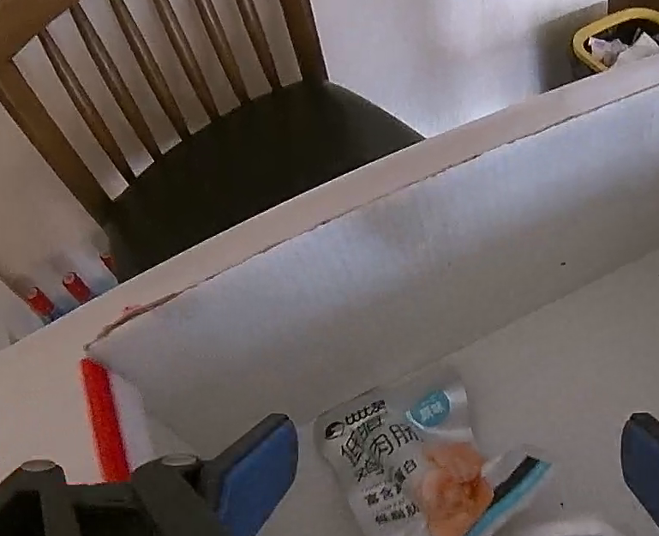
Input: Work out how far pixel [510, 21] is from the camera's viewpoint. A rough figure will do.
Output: ~111 centimetres.
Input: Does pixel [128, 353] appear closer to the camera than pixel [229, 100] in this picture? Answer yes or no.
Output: Yes.
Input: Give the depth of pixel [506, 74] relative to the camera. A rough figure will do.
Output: ~121 centimetres.
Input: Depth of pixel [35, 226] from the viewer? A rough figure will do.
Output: ~102 centimetres.
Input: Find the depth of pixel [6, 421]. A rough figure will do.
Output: ~33 centimetres.
